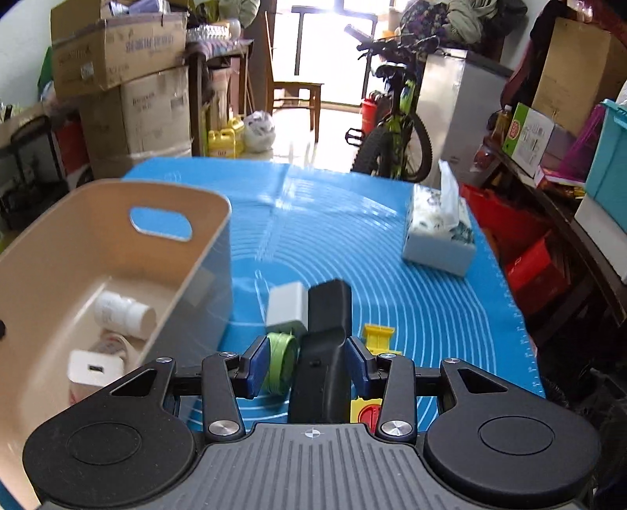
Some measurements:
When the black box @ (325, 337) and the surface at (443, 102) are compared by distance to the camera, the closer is the black box @ (325, 337).
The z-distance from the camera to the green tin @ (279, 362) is 21.2 cm.
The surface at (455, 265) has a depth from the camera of 34.7 cm.
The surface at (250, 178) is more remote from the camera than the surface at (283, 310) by 22.7 cm.
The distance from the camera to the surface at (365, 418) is 20.1 cm.
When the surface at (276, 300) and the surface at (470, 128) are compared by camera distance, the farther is the surface at (470, 128).
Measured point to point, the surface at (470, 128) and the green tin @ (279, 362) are 141.3 cm apart.
